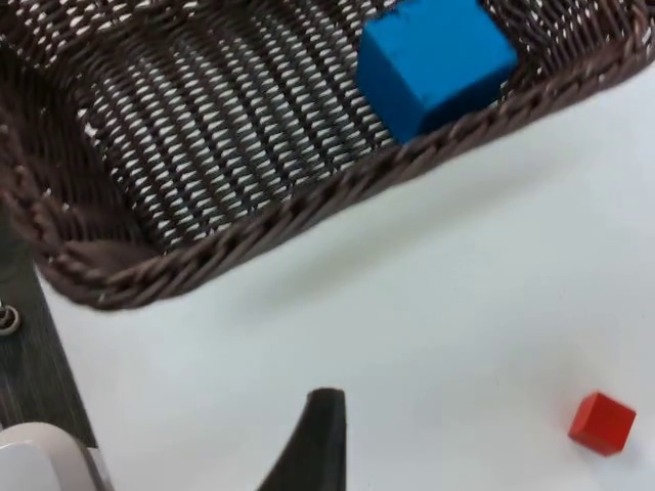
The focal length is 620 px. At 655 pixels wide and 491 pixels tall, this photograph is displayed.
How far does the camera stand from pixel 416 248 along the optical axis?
490 millimetres

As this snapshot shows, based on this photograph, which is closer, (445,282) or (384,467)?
(384,467)

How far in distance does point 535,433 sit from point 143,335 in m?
0.285

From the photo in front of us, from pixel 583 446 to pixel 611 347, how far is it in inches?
3.04

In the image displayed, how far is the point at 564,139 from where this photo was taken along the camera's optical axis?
1.750 ft

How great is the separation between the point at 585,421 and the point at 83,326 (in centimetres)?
35.4

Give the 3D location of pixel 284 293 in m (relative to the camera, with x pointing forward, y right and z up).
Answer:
(0.473, -0.032, -0.023)

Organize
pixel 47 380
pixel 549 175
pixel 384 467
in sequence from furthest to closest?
pixel 47 380 → pixel 549 175 → pixel 384 467

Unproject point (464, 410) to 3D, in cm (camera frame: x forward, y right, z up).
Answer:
(43.6, 9.6, -10.3)

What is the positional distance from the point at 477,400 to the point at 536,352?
0.058 meters

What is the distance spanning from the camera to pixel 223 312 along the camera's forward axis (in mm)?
466

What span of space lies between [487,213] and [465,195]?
0.023 meters

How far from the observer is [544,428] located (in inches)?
16.98

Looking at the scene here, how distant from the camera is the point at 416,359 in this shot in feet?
1.480

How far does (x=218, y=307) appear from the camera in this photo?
467mm

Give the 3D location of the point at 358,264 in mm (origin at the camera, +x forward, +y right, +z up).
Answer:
(484, 25, -1)

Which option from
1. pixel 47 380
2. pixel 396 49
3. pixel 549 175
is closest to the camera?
pixel 396 49

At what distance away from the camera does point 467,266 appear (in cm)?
48.3

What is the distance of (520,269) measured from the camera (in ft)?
1.581

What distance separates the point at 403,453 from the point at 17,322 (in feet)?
3.534

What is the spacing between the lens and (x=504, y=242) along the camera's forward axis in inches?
19.37

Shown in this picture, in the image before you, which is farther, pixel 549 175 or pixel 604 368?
pixel 549 175

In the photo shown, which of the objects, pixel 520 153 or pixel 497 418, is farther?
pixel 520 153
